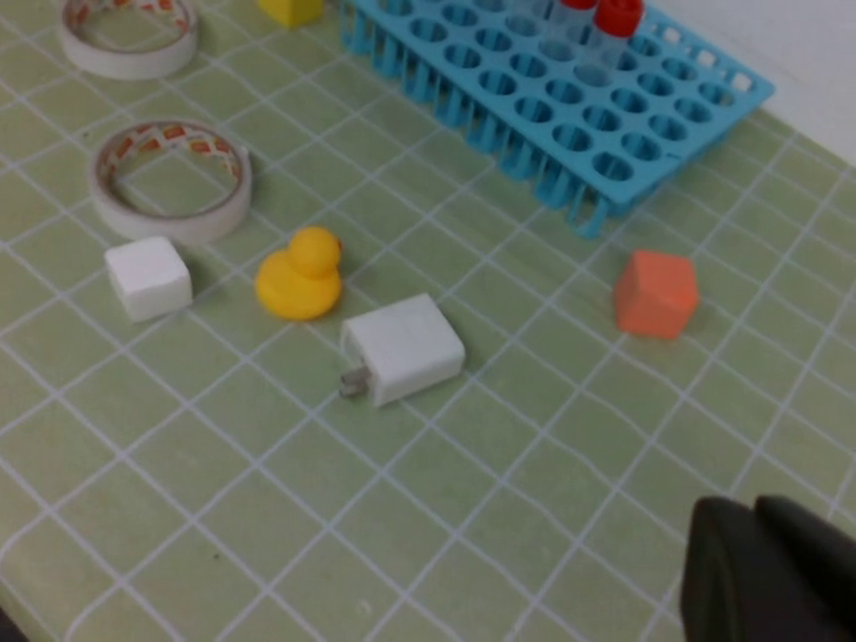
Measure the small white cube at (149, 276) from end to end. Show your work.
True span: about 4.2 cm
Edges: (138, 241), (162, 314)
Span in the image = sqrt((162 - 138)^2 + (314 - 241)^2) = 77 px
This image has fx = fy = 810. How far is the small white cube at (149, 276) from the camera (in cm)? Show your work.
Distance from the camera = focal length * true span / span in the image = 810 * 4.2 / 77 = 44.2 cm
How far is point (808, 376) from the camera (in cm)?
50.9
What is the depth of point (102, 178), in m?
0.48
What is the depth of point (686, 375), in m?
0.49
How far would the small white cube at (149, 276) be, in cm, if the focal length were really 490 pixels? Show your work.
Distance from the camera = focal length * true span / span in the image = 490 * 4.2 / 77 = 26.7 cm
